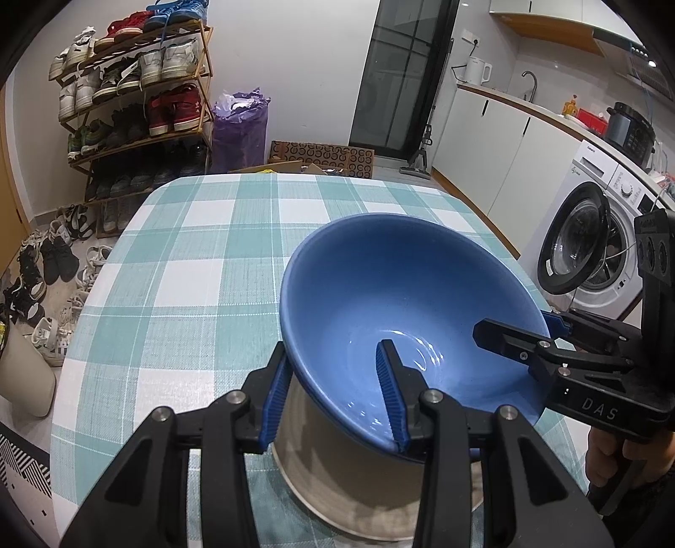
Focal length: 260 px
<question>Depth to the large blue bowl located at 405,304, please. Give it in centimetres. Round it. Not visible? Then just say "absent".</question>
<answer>21</answer>
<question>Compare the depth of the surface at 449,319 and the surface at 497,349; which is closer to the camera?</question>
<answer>surface at 497,349</answer>
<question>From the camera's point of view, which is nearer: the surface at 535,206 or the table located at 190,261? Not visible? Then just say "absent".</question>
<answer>table located at 190,261</answer>
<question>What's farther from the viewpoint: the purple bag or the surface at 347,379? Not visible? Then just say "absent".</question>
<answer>purple bag</answer>
